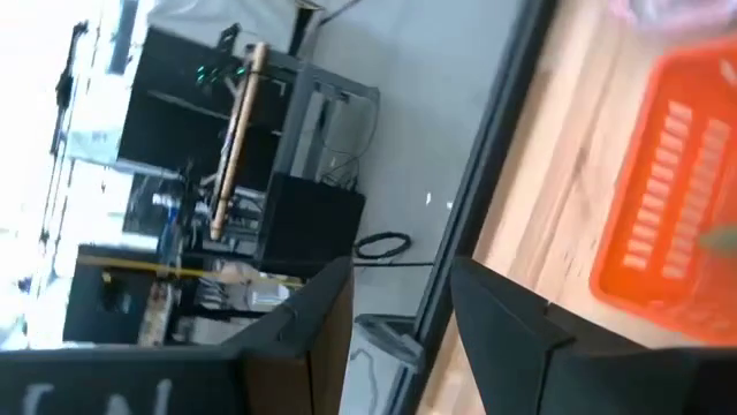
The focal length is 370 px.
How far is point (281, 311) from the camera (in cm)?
7.1
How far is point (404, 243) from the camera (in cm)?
171.4
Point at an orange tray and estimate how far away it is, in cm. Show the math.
Location: (661, 278)
Edge pixels: (663, 58), (663, 326)
Size in the image = 326 - 58 = 268 px
True size ≈ 11.0 cm
Depth = focal length · true size / size in the image = 370 · 11.0 / 268 = 15.2 cm
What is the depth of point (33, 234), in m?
2.33
